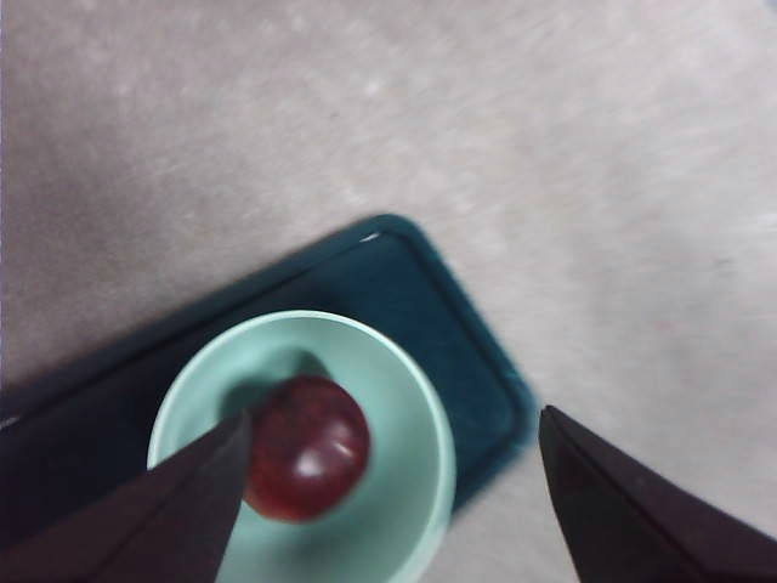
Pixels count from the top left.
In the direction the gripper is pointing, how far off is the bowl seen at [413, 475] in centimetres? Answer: 10 cm
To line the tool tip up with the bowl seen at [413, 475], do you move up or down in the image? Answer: Down
